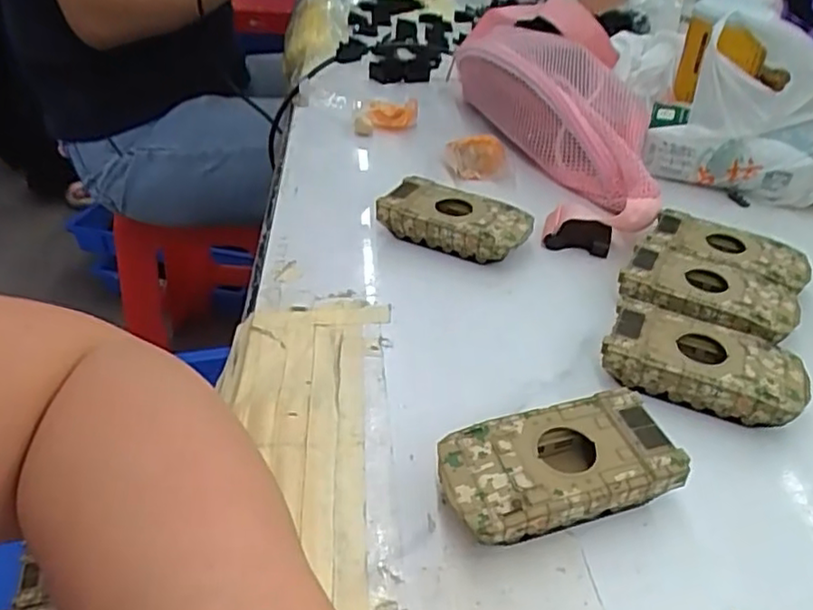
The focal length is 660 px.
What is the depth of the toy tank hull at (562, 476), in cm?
27.8
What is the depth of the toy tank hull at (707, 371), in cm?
33.9
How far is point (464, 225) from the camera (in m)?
0.419
